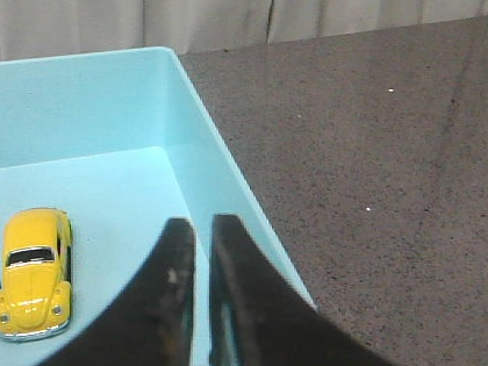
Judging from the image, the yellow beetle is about 8.5 centimeters long.
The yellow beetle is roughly 4.3 centimeters across.
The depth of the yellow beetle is 36.6 centimeters.
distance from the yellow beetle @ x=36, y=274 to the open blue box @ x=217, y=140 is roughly 14.4 centimeters
